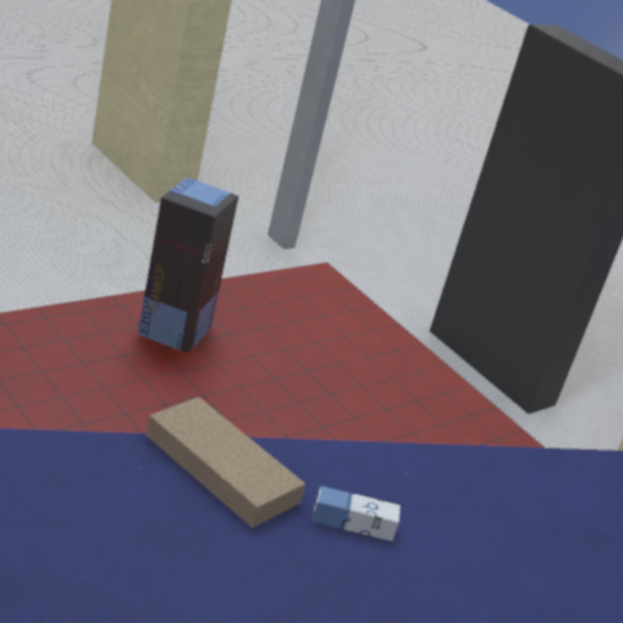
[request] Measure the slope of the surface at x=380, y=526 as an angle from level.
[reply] Approximately 90 deg.
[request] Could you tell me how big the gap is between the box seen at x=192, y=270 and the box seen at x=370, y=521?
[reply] Approximately 22.4 cm.
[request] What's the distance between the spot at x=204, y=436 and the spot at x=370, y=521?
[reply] Approximately 15.3 cm.
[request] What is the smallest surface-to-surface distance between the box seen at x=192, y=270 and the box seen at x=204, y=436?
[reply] Approximately 9.7 cm.
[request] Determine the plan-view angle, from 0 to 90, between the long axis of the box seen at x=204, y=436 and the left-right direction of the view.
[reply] Approximately 45 deg.
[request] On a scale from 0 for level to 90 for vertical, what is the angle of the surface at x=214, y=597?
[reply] Approximately 0 deg.
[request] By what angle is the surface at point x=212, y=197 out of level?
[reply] Approximately 0 deg.
